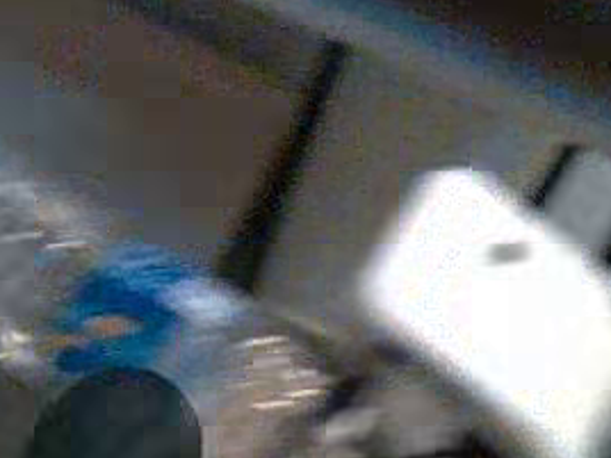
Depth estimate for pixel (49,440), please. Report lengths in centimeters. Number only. 7.9
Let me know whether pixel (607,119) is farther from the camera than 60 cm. no
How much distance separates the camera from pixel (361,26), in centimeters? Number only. 38.3
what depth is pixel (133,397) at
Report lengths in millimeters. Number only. 91
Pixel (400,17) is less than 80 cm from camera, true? yes
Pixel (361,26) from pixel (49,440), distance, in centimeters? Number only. 32.2
